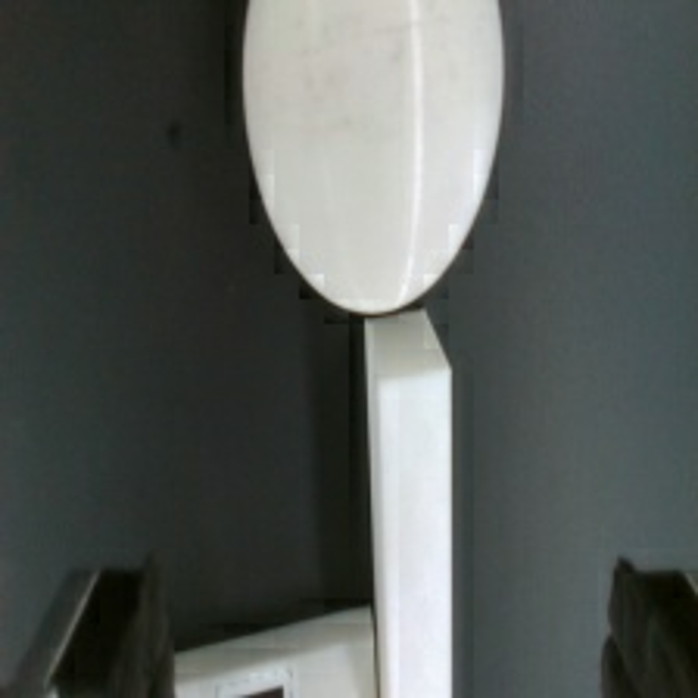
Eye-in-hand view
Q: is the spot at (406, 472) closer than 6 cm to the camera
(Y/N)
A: N
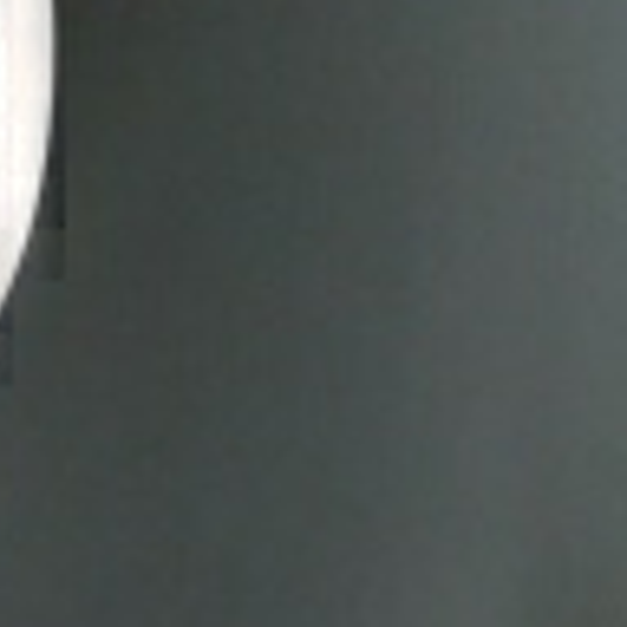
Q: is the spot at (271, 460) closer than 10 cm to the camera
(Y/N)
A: N
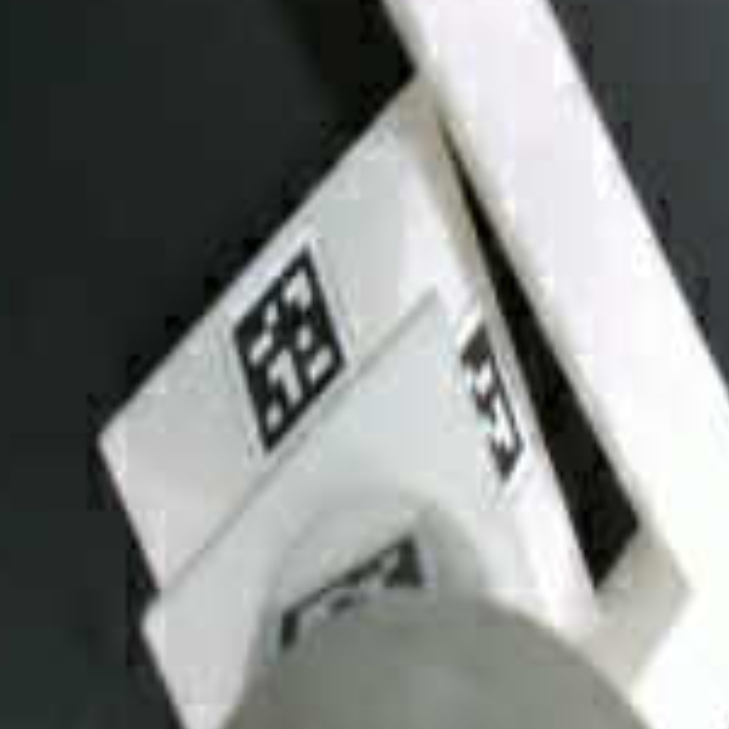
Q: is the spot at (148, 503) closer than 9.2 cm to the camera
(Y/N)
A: N
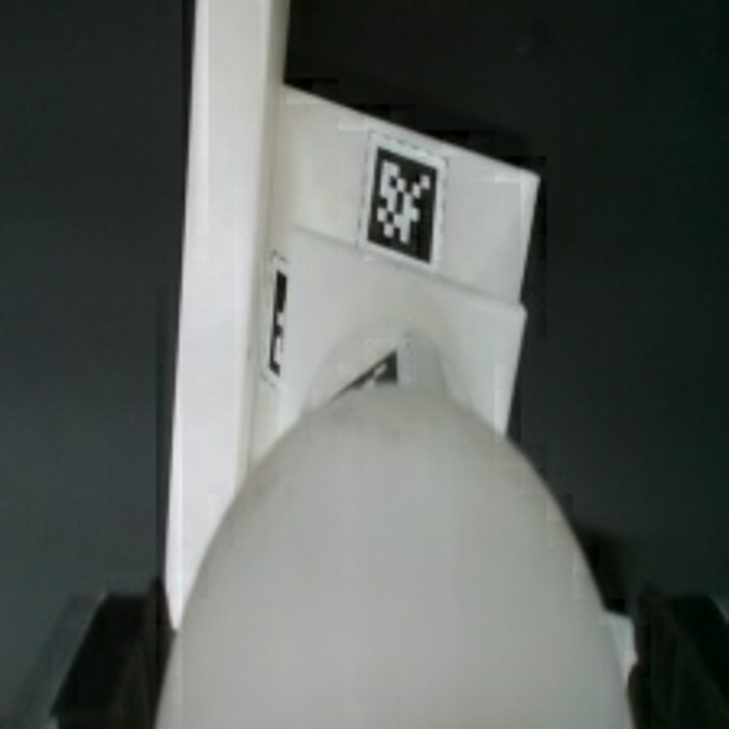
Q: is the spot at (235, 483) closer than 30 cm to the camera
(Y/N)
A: Y
